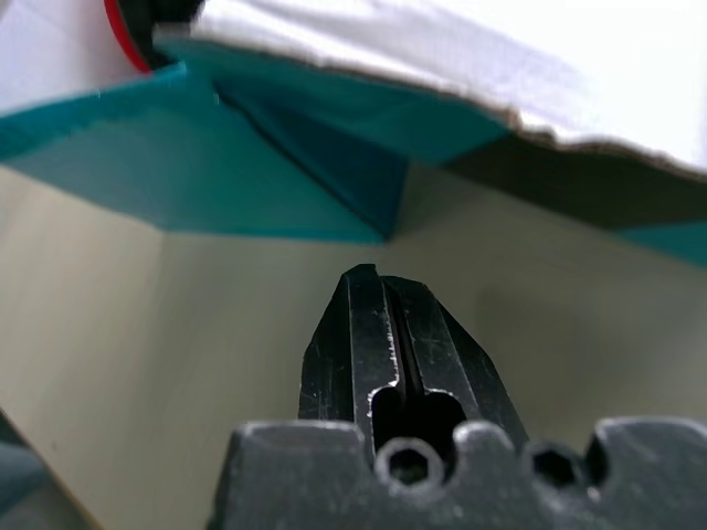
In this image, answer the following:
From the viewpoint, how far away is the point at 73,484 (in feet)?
0.547

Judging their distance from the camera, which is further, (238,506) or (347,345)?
(347,345)

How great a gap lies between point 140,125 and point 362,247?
66mm

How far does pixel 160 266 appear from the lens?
0.189 metres

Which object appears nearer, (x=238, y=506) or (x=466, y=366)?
(x=238, y=506)

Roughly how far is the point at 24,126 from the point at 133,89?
4.8 centimetres

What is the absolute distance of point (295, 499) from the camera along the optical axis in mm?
46

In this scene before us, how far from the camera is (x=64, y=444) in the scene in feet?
0.585

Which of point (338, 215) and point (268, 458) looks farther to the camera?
point (338, 215)

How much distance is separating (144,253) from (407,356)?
16.9cm

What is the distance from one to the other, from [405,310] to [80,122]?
0.258 ft

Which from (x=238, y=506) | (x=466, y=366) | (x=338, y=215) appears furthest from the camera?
(x=338, y=215)

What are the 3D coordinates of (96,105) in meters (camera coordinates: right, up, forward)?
(-0.048, 0.031, 0.083)

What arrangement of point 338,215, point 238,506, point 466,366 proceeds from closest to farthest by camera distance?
point 238,506 < point 466,366 < point 338,215

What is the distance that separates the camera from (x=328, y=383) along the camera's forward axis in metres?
0.061

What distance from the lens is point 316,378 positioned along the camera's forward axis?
6.3 cm

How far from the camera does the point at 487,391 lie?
6.2cm

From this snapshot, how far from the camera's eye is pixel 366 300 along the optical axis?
0.245 feet

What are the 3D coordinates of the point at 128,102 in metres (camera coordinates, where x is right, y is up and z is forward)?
(-0.039, 0.029, 0.078)

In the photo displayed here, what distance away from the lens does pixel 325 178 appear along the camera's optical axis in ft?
0.321

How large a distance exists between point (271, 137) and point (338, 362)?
4.5cm

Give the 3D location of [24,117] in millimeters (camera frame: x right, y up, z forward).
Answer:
(-72, 33, 97)
